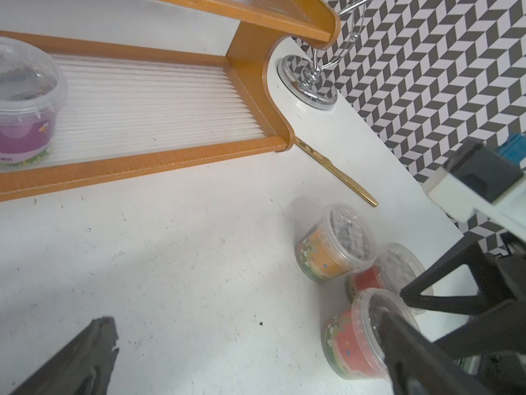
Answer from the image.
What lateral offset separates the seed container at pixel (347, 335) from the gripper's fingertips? Right 3.8 inches.
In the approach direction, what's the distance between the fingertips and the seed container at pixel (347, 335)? 3.6 inches.
